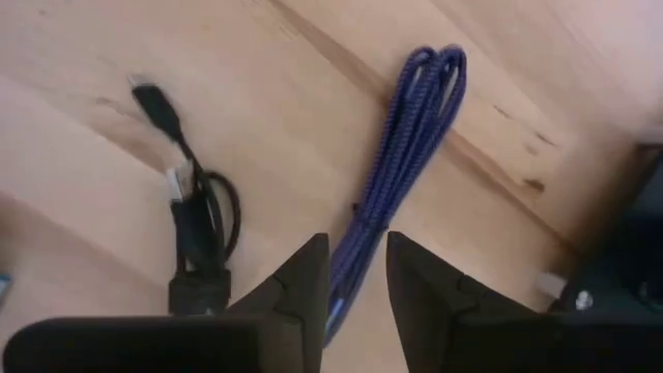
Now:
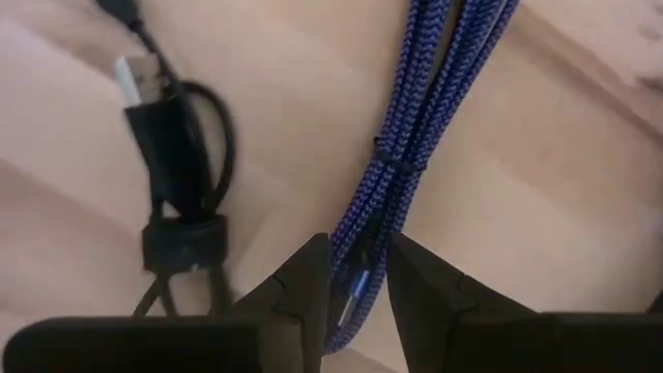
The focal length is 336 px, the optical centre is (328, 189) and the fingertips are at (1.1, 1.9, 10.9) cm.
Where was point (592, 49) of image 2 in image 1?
[494, 159]
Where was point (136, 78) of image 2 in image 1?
[178, 179]
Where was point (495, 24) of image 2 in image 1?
[437, 135]
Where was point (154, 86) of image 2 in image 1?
[190, 183]
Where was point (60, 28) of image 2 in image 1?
[110, 125]
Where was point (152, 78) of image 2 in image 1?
[190, 177]
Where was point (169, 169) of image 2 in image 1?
[193, 235]
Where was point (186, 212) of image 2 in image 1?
[201, 267]
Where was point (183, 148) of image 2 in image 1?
[205, 221]
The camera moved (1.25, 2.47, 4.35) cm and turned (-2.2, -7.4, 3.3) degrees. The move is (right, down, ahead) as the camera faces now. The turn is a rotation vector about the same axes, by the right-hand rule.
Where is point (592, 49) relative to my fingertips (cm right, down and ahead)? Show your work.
Match in image 1: (494, 159)
Lens distortion: small
With the camera's turn undone = (494, 159) rotated by (2.2, 7.4, -3.3) degrees = (550, 131)
Parallax in y = 131 - 49 = 82 px
Pixels from centre = 131 - 189 = -58 px
Depth = (focal length * move down - pixels from centre * move ahead) / parallax = (336 * 2.47 - (-58) * 4.35) / 82 = (829.92 - (-252.3)) / 82 = 1082.22 / 82 = 13.2 cm
Right of the camera: about 10.5 cm
Down from the camera: about -5.6 cm
From the fingertips = (right, down, depth) - fingertips = (10.5, -5.6, 13.2) - (1.1, 1.9, 10.9) = (9.4, -7.5, 2.3) cm
Would closing now pinch that exact spot? no
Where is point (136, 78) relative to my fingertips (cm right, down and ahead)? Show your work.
Match in image 1: (178, 179)
Lens distortion: small
With the camera's turn undone = (178, 179) rotated by (2.2, 7.4, -3.3) degrees = (227, 174)
Parallax in y = 174 - 78 = 96 px
Pixels from centre = 174 - 189 = -15 px
Depth = (focal length * move down - pixels from centre * move ahead) / parallax = (336 * 2.47 - (-15) * 4.35) / 96 = (829.92 - (-65.25)) / 96 = 895.17 / 96 = 9.3 cm
Right of the camera = (x - centre x) * depth / focal length = (136 - 328) * 9.3 / 336 = -5.3 cm
Down from the camera = (y - centre y) * depth / focal length = (78 - 189) * 9.3 / 336 = -3.1 cm
From the fingertips = (right, down, depth) - fingertips = (-5.3, -3.1, 9.3) - (1.1, 1.9, 10.9) = (-6.4, -5.0, -1.6) cm
Would closing now pinch that exact spot? no
